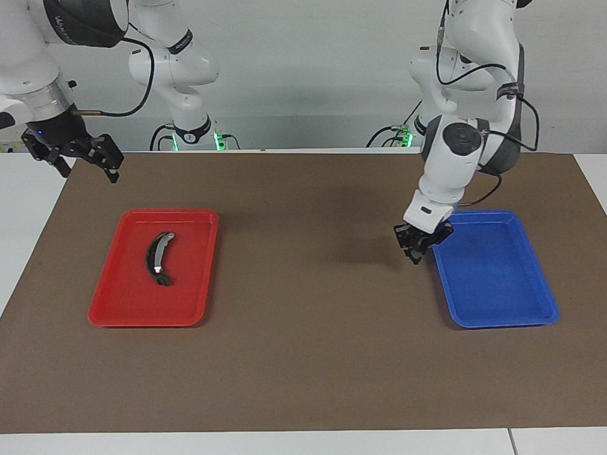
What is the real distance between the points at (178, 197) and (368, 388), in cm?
73.5
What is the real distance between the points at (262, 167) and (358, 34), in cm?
76.8
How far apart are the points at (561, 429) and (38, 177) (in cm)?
149.6
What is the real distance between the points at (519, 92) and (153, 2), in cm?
85.7
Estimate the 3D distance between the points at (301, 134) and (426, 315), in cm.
130.0
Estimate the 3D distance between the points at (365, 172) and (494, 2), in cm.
57.3
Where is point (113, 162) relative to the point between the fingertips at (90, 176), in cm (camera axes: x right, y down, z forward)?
7.3, -1.7, -6.0
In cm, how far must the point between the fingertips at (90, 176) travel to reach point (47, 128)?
15.6
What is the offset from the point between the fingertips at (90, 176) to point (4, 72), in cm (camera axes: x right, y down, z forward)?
2.0, -10.2, -22.6
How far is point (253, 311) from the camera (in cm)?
93.0
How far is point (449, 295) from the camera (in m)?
0.944
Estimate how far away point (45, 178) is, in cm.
115.2
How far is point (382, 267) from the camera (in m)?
1.011
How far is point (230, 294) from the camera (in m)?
0.954
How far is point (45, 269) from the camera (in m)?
0.986
